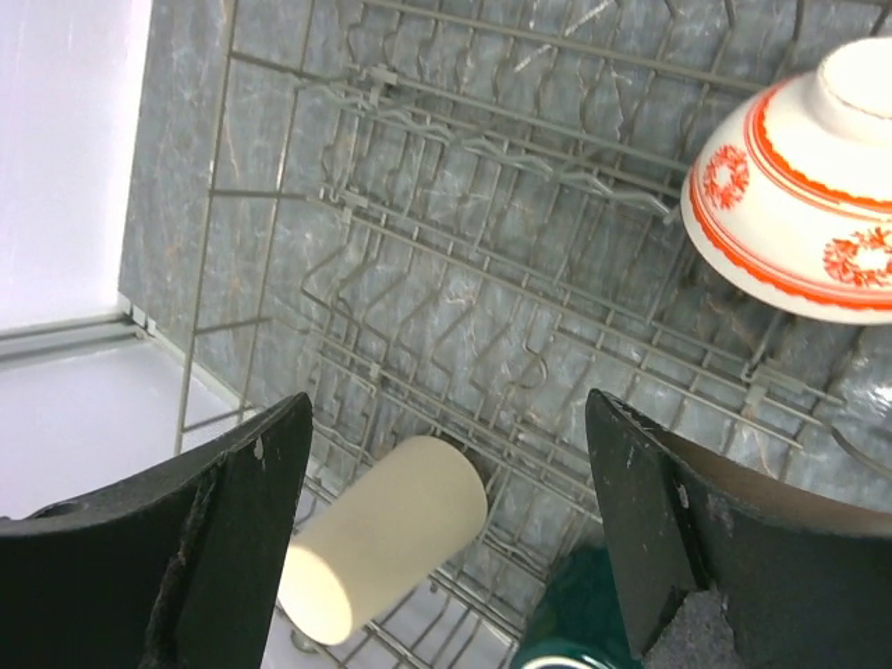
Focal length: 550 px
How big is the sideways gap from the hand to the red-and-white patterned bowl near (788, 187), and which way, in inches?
right: 4.6
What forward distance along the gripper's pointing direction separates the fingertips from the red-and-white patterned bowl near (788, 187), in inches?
3.0
